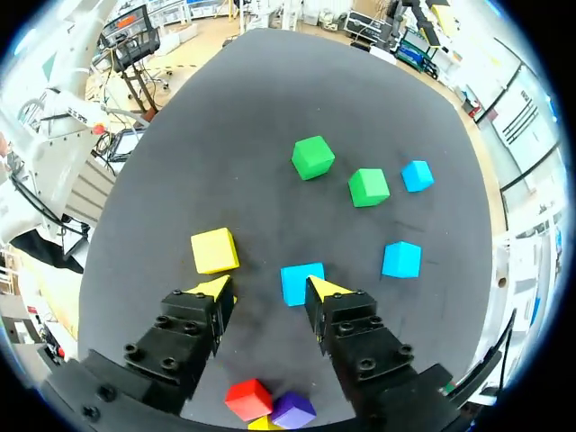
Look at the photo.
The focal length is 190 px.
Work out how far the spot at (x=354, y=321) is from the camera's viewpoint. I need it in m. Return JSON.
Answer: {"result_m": 0.06}
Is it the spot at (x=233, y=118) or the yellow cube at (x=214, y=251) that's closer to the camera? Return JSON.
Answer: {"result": "yellow cube at (x=214, y=251)"}
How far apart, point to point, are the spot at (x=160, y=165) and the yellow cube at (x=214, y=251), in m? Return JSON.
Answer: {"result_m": 0.14}
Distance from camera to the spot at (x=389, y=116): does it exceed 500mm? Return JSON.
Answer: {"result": false}
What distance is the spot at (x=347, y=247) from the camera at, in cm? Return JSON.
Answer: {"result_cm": 17}
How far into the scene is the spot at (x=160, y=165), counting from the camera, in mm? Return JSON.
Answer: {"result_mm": 190}
